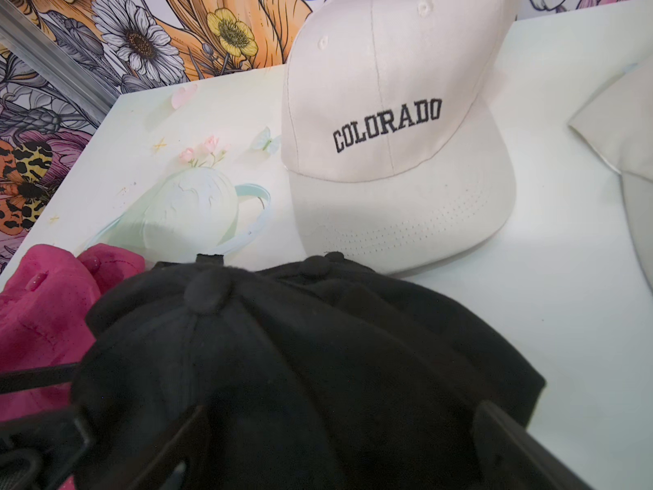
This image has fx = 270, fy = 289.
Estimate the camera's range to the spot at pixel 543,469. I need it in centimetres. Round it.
6 cm

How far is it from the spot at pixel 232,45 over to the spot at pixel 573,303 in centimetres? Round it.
47 cm

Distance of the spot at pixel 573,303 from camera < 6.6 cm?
no

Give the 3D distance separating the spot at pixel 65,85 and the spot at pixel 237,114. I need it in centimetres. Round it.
37 cm

